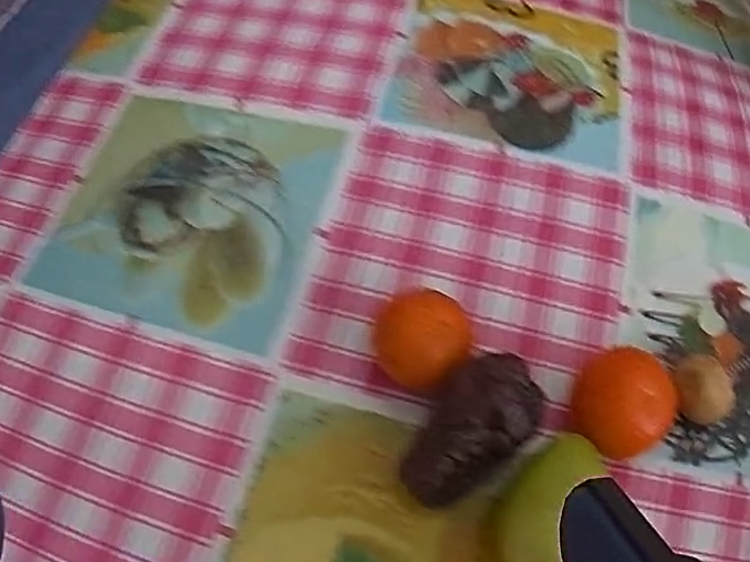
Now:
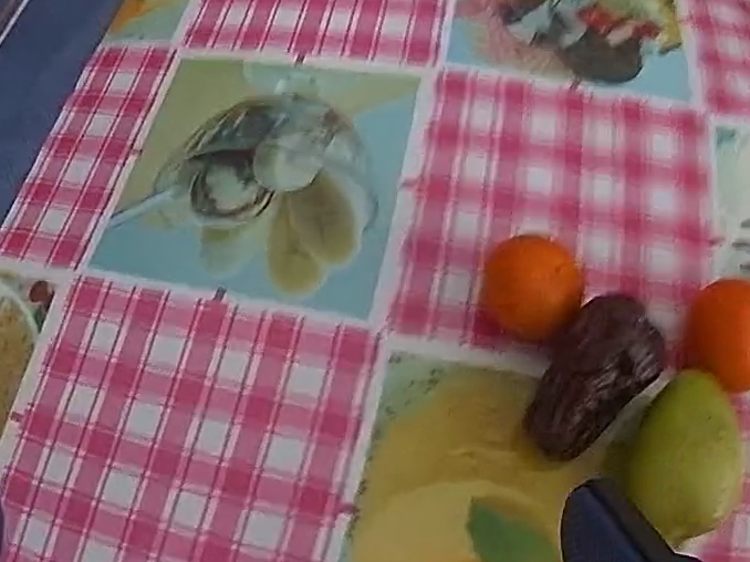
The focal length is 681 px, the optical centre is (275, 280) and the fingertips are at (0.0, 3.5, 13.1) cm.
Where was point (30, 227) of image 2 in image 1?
out of view
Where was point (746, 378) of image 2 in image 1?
[626, 446]
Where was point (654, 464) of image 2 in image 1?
[519, 521]
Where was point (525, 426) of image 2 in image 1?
[401, 472]
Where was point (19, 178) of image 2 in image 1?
out of view
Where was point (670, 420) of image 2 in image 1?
[538, 480]
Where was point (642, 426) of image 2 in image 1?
[516, 483]
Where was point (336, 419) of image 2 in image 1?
[225, 447]
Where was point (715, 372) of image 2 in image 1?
[591, 437]
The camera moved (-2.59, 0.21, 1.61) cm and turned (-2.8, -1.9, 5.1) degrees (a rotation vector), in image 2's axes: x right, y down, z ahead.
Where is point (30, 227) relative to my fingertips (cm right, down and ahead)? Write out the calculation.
Same point in image 1: out of view, so can't triangulate
Depth ~ 28.2 cm
Right of the camera ~ -10.7 cm
Down from the camera ~ -2.3 cm
Offset = (right, down, depth) - fingertips = (-10.7, -2.3, 28.2) - (0.0, 3.5, 13.1) = (-10.7, -5.8, 15.1) cm
Between the fingers? no
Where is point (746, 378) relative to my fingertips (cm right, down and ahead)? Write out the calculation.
Same point in image 1: (626, 446)
Lens distortion: too large to triangulate
Depth ~ 18.3 cm
Right of the camera ~ 15.5 cm
Down from the camera ~ 3.2 cm
Offset = (right, down, depth) - fingertips = (15.5, 3.2, 18.3) - (0.0, 3.5, 13.1) = (15.5, -0.3, 5.2) cm
Between the fingers? no
